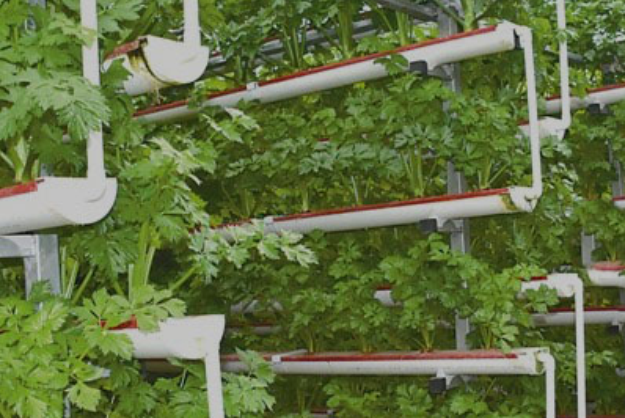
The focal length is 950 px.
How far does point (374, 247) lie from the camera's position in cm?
455

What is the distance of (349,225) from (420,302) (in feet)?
1.51

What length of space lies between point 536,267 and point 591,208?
1371mm

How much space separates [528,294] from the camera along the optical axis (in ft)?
13.2

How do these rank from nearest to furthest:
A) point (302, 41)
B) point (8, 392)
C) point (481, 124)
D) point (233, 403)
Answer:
point (8, 392) < point (233, 403) < point (481, 124) < point (302, 41)

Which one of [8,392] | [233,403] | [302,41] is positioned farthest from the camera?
[302,41]

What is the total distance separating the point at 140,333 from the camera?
2.22 metres

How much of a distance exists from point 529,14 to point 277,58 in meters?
1.37

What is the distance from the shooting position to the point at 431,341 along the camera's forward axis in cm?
422

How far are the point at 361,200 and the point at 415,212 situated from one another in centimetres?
62

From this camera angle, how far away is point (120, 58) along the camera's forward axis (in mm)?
2360

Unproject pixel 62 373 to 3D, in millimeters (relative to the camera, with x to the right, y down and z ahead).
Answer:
(-541, 358, 2132)

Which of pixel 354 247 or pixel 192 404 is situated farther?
pixel 354 247

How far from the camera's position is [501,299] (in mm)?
3880

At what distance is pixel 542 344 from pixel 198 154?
2.21 m

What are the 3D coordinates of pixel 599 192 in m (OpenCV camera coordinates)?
(1.71, -0.10, 5.57)

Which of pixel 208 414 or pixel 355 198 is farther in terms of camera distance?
pixel 355 198

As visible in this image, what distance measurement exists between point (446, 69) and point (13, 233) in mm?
2281

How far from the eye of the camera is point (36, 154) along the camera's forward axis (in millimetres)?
2303

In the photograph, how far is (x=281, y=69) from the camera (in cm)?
488

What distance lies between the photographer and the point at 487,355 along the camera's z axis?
376cm

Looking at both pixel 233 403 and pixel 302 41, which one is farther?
pixel 302 41

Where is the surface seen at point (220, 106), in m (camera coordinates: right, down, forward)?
(-0.41, -0.47, 4.43)
